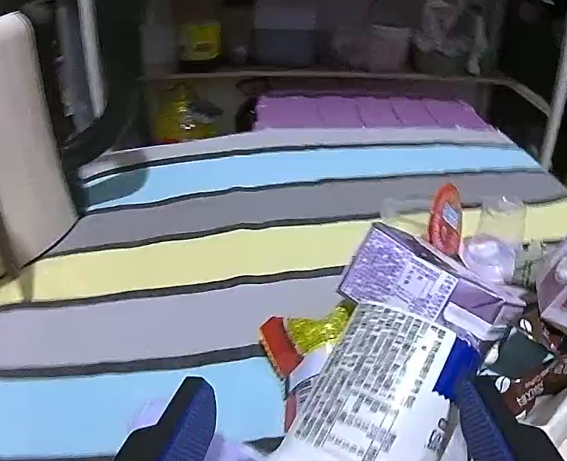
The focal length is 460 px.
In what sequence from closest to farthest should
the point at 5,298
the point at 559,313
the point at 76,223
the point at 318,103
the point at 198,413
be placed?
the point at 198,413, the point at 559,313, the point at 5,298, the point at 76,223, the point at 318,103

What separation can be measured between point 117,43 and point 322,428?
0.837 ft

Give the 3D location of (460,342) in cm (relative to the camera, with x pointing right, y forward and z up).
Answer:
(5.1, 12.3, -3.3)

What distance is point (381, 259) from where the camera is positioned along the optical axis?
0.189 metres

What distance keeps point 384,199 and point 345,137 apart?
0.338ft

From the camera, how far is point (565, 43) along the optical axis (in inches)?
30.66

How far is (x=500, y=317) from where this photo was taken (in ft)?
0.527

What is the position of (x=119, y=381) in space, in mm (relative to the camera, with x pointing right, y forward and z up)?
(-79, 197, -69)

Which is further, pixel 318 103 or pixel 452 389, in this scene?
pixel 318 103

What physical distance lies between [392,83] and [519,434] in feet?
3.856

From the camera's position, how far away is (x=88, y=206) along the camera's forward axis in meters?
0.333

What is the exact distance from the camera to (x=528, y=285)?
9.30 inches

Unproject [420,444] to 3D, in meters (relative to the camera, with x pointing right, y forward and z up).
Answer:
(0.037, 0.111, -0.059)

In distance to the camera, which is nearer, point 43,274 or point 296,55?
point 43,274

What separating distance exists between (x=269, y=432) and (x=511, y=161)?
1.079 ft

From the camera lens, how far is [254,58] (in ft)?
3.705

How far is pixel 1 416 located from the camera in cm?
17.6

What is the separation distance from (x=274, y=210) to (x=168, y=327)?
12.0 centimetres

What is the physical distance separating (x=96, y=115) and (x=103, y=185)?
0.073m

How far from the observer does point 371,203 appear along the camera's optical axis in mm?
319

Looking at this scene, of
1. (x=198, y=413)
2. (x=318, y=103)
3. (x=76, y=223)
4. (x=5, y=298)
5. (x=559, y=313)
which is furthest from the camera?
(x=318, y=103)

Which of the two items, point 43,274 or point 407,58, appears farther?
point 407,58

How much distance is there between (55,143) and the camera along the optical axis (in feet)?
0.929
